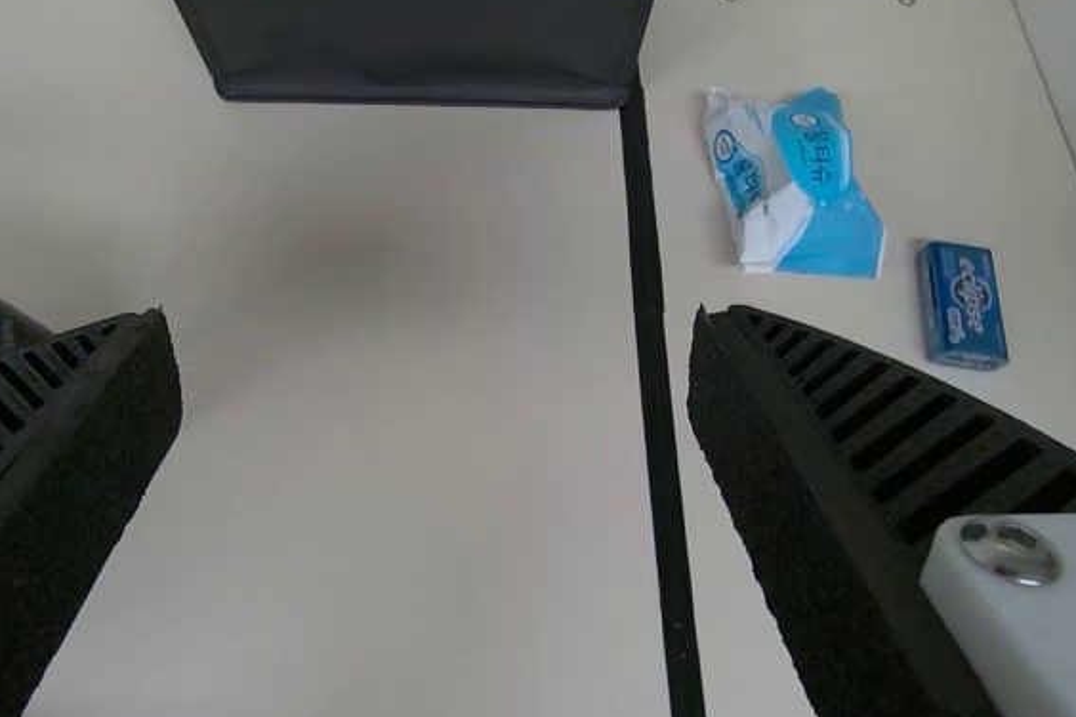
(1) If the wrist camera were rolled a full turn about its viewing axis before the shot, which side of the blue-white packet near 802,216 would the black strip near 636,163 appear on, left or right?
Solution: left
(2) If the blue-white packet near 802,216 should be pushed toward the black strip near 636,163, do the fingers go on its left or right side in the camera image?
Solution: right
